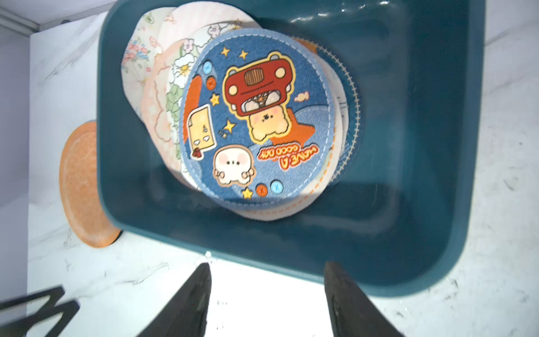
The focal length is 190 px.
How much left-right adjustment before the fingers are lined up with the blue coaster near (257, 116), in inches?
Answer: left 0.4 in
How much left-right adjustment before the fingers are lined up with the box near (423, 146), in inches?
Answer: right 4.9 in
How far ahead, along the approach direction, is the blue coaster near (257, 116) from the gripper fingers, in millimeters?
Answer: 132 mm
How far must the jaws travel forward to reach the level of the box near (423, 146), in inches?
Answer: 3.2 in
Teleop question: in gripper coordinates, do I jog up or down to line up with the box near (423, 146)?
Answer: up
